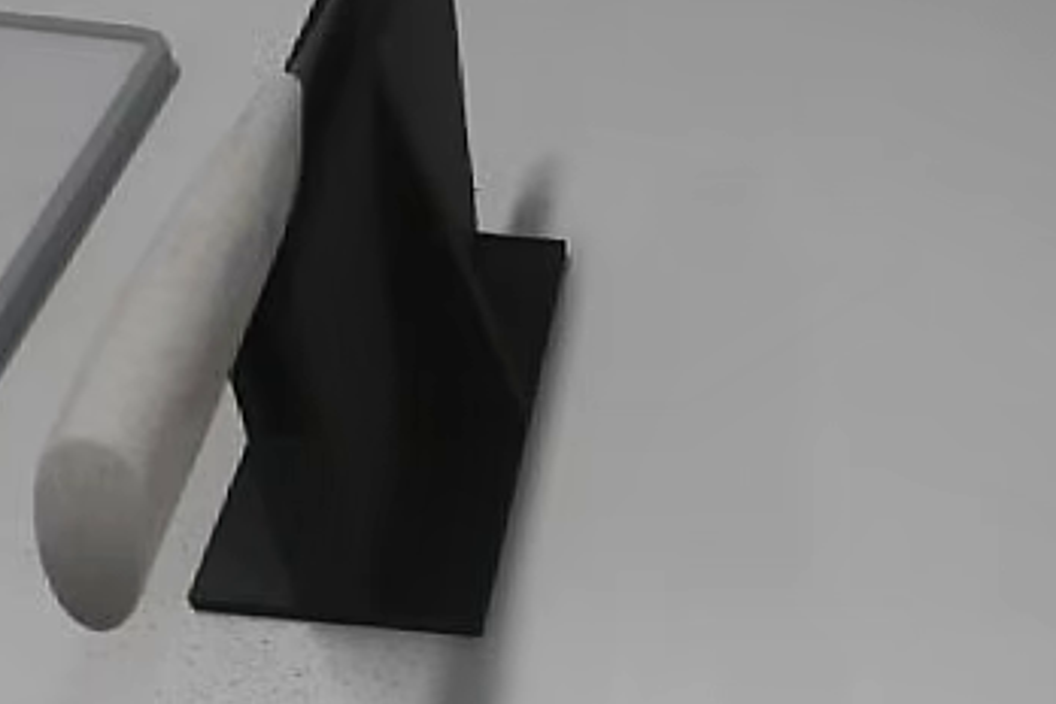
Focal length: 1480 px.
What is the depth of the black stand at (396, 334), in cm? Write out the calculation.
Actual span: about 16.8 cm
Opposite edges: (343, 620), (455, 23)
Apparent span = sqrt((455 - 343)^2 + (620 - 23)^2) = 607 px
Depth = focal length * actual span / apparent span = 1480 * 16.8 / 607 = 41.0 cm
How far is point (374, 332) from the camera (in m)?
0.364
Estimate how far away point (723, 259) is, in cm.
48.5
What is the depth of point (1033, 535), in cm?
41.7
